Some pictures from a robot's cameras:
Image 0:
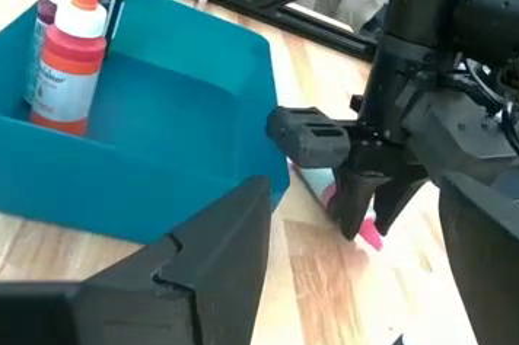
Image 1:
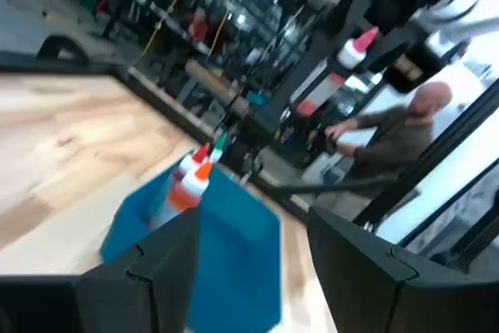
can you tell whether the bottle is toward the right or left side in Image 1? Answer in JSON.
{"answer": "right"}

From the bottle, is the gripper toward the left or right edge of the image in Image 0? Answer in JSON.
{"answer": "right"}

